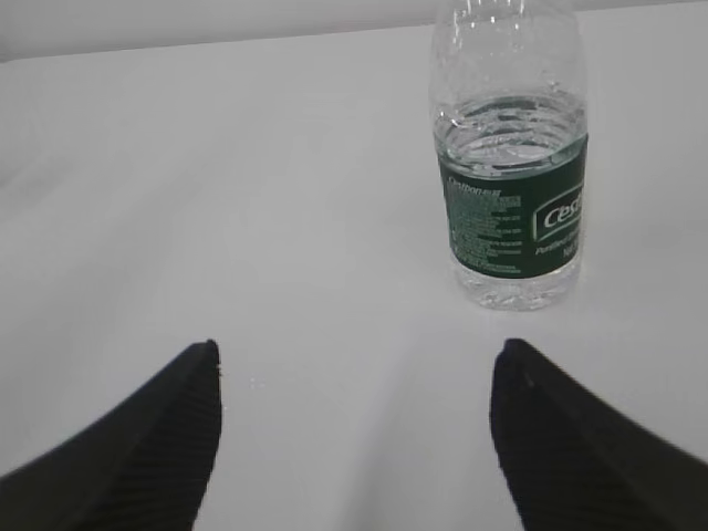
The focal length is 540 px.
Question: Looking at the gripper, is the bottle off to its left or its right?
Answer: Hmm, right.

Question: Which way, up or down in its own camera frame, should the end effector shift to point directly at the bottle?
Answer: Shift up.

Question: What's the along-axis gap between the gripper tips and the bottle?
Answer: The bottle is 96 mm ahead.

